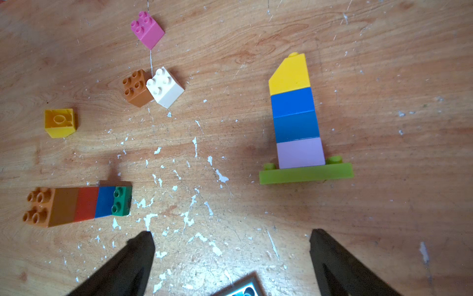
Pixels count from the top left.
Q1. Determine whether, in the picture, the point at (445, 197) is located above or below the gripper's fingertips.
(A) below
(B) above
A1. B

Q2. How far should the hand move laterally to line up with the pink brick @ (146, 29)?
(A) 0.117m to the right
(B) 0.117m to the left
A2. B

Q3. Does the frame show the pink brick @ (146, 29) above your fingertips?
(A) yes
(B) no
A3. A

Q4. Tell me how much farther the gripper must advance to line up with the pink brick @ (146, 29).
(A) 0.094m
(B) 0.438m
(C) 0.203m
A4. C

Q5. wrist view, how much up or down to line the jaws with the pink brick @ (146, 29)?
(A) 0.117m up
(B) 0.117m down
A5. A

